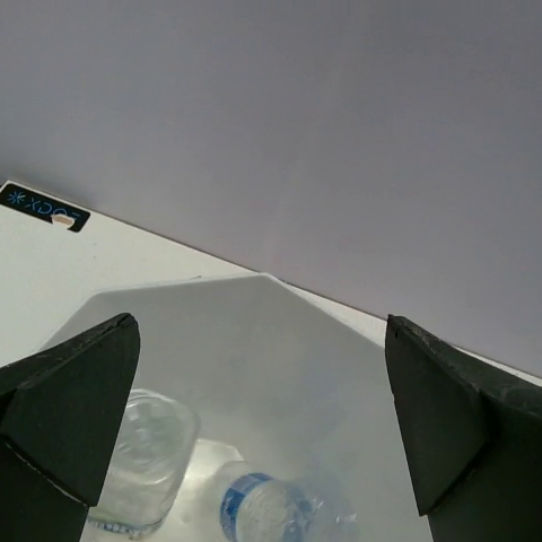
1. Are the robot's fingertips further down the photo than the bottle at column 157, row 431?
No.
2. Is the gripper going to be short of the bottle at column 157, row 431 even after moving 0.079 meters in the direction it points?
No
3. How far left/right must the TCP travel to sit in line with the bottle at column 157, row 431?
It's 8.2 centimeters to the left.
